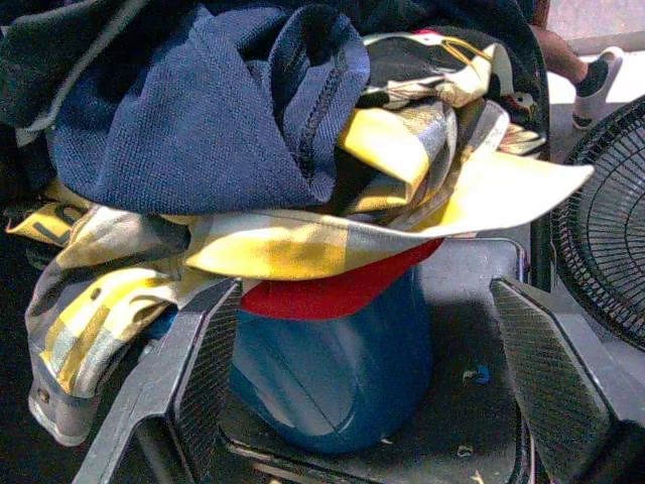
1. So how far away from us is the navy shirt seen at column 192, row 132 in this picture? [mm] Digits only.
147
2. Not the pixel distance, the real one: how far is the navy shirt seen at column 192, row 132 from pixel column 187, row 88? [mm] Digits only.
17
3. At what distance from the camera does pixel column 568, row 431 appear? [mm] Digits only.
77
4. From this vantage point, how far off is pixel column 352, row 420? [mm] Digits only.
406
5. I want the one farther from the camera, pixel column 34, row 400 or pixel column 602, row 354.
pixel column 34, row 400
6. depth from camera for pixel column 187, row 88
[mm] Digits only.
148
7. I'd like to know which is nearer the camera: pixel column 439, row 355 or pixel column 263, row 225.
pixel column 263, row 225
